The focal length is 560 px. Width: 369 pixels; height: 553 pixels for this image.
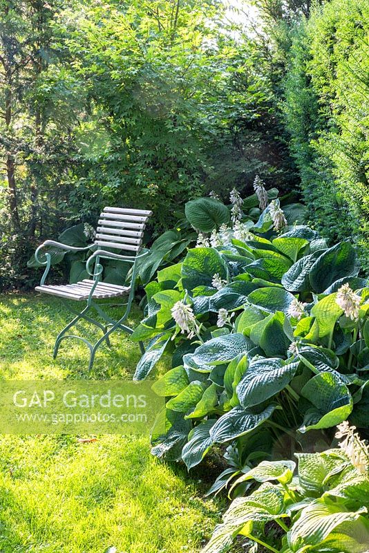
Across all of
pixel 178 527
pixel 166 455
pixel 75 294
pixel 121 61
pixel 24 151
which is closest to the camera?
pixel 178 527

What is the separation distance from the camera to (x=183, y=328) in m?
2.63

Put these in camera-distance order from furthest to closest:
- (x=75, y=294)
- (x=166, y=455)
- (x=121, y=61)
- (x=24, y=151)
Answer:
(x=24, y=151), (x=121, y=61), (x=75, y=294), (x=166, y=455)

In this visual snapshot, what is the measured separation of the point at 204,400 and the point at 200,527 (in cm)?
49

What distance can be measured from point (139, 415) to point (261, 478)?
1.49 m

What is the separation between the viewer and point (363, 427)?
7.03 ft

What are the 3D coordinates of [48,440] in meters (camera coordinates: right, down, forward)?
(-0.71, 0.86, 2.91)

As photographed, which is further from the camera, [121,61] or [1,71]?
[1,71]

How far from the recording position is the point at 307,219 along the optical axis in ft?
14.4

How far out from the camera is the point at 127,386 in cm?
357

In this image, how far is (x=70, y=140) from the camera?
6234 mm

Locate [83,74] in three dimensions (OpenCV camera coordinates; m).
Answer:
(-0.97, -1.96, 5.39)

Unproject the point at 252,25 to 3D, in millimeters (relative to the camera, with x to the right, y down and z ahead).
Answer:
(816, -3004, 6668)

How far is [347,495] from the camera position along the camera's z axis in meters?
1.56

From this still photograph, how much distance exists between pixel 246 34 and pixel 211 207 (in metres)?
3.15

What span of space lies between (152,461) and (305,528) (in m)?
1.30

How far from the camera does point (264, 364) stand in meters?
2.14

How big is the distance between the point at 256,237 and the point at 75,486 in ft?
6.00

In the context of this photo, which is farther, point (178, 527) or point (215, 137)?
point (215, 137)

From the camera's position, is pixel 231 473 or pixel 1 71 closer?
pixel 231 473

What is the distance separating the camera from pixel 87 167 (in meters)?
6.06

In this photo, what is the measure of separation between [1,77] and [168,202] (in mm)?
2722

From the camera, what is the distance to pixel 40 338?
452cm
